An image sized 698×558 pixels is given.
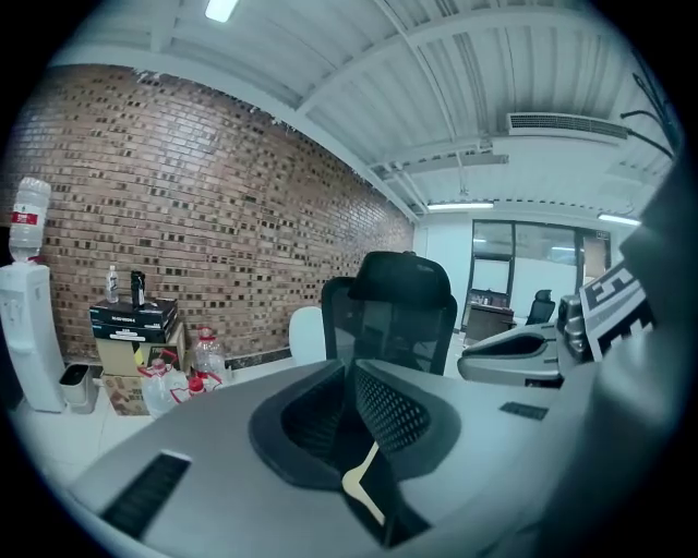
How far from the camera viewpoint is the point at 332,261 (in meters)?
2.447

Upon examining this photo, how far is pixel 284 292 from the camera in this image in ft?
6.154

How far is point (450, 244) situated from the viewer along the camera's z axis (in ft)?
14.382

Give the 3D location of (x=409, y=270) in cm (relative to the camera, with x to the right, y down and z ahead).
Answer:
(21.5, -1.8, 59.3)

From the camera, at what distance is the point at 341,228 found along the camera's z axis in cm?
253.9

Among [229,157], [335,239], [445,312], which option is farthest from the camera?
[335,239]

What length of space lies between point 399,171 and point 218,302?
11.165 ft

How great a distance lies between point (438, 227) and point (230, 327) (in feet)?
17.739

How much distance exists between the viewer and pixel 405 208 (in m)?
4.124

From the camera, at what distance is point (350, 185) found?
2582 millimetres

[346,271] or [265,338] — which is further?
[346,271]

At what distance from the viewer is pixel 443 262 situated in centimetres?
449.3

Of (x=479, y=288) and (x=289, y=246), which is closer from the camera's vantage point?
(x=289, y=246)

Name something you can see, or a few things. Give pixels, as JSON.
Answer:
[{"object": "hanger", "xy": [352, 480]}]

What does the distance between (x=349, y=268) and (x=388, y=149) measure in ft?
7.492

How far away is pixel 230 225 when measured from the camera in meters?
1.349

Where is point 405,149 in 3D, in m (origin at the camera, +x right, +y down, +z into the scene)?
(0.904, -2.130, 2.324)

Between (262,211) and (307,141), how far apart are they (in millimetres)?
1219
